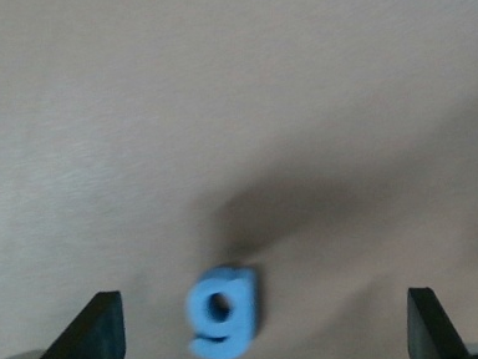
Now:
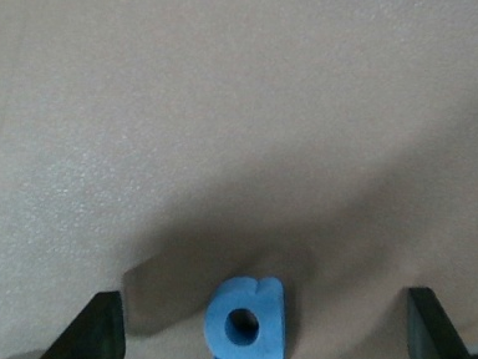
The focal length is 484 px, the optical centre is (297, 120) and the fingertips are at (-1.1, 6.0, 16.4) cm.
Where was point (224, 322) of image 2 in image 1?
[205, 303]
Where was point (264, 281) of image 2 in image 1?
[240, 270]
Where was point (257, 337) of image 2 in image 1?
[232, 315]
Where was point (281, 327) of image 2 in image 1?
[254, 307]
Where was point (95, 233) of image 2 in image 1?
[104, 228]
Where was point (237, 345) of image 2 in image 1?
[215, 322]
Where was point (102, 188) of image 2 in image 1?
[114, 190]
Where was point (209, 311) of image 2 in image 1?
[193, 293]
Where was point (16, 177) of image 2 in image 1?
[41, 180]
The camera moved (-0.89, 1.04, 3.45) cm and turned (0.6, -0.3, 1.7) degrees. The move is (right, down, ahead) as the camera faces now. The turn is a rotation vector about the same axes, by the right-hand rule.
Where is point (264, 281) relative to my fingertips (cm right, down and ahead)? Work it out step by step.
Same point in image 1: (240, 270)
Lens distortion: small
Without the rotation = (240, 270) rotated by (-0.6, 0.3, -1.7) degrees = (247, 277)
Shift in x = 247 - 264 = -17 px
Pixels from centre = 247 - 297 = -50 px
Depth = (focal length · move right - pixels from centre · move ahead) / shift = (484 · (-0.89) - (-50) · 3.45) / (-17) = (-430.76 - (-172.5)) / (-17) = -258.26 / (-17) = 15.2 cm
Right of the camera = (x - centre x) · depth / focal length = (264 - 297) · 15.2 / 484 = -1.0 cm
Down from the camera = (y - centre y) · depth / focal length = (281 - 120) · 15.2 / 484 = 5.1 cm
Offset = (right, down, depth) - fingertips = (-1.0, 5.1, 15.2) - (-1.1, 6.0, 16.4) = (0.1, -0.9, -1.2) cm
Between the fingers? maybe
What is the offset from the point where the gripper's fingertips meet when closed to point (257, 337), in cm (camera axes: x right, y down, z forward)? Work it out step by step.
Same point in image 1: (232, 315)
Lens distortion: small
Without the rotation = (232, 315) rotated by (-0.6, 0.3, -1.7) degrees = (240, 323)
Shift in x = 240 - 257 = -17 px
Pixels from centre = 240 - 297 = -57 px
Depth = (focal length · move right - pixels from centre · move ahead) / shift = (484 · (-0.89) - (-57) · 3.45) / (-17) = (-430.76 - (-196.65)) / (-17) = -234.11 / (-17) = 13.8 cm
Right of the camera = (x - centre x) · depth / focal length = (257 - 297) · 13.8 / 484 = -1.1 cm
Down from the camera = (y - centre y) · depth / focal length = (337 - 120) · 13.8 / 484 = 6.2 cm
Offset = (right, down, depth) - fingertips = (-1.1, 6.2, 13.8) - (-1.1, 6.0, 16.4) = (0.0, 0.2, -2.6) cm
Between the fingers? maybe
